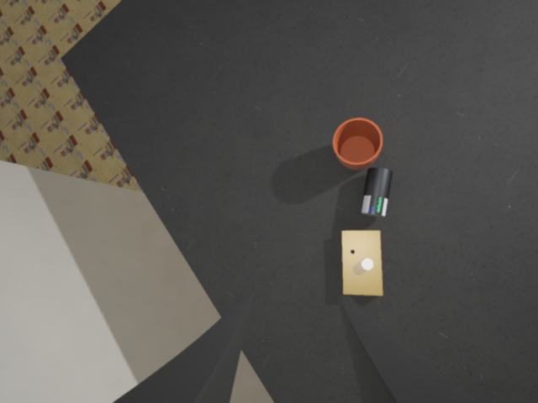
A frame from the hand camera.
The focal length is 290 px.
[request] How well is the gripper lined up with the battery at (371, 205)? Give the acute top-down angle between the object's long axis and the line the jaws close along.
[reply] 79°.
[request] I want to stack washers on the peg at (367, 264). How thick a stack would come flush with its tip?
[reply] 0.008 m.
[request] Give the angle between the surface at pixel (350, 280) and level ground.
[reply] 0°.
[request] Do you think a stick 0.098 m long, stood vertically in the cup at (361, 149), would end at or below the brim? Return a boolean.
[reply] False
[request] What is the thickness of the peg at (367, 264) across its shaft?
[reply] 0.015 m.
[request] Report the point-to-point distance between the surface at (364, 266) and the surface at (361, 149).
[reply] 0.162 m.
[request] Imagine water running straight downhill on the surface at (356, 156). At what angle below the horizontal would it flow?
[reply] 0°.
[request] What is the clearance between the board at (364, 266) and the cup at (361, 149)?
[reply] 0.082 m.
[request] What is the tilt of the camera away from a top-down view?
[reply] 18°.
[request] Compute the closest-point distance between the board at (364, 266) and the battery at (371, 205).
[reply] 0.018 m.
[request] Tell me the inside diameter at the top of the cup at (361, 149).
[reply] 0.056 m.
